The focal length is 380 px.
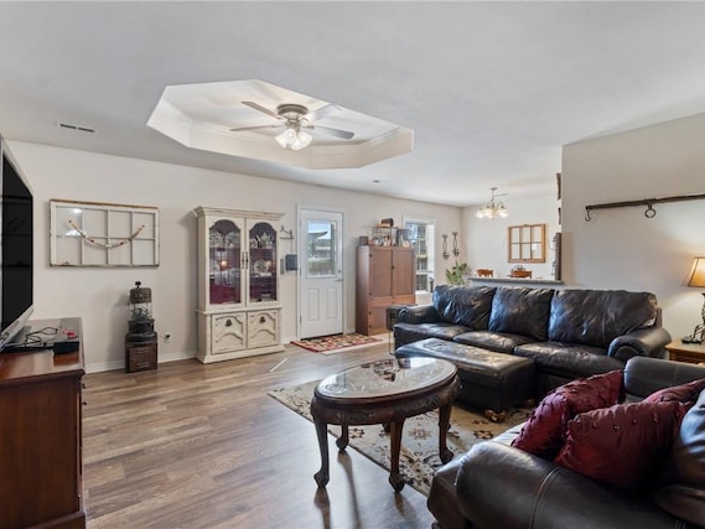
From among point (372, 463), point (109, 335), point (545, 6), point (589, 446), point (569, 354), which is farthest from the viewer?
point (109, 335)

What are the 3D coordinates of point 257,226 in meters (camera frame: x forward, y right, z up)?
(5.15, -1.27, 0.51)

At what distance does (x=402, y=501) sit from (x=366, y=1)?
8.17 feet

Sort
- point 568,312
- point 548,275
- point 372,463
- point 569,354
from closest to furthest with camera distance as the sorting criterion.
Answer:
point 372,463, point 569,354, point 568,312, point 548,275

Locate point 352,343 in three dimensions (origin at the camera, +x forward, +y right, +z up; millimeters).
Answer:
(5677, 5, -1177)

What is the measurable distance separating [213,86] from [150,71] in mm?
737

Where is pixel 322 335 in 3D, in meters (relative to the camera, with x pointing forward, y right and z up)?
(6.18, -0.47, -1.14)

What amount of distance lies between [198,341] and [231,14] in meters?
3.98

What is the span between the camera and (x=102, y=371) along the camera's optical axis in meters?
4.31

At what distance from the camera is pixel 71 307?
4.20 metres

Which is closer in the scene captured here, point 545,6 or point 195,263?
point 545,6

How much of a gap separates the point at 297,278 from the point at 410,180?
226 centimetres

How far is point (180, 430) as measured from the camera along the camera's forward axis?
2839 mm

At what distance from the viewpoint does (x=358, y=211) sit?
6.60 meters

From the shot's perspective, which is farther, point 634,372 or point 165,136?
point 165,136

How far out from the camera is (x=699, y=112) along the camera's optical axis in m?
3.24

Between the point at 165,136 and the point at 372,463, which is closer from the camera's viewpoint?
the point at 372,463

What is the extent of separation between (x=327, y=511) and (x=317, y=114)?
9.50 ft

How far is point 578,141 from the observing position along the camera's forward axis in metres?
4.00

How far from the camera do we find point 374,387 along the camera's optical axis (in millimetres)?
2146

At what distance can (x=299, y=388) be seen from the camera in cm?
371

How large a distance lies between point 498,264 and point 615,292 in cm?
440

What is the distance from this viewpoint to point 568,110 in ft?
10.4
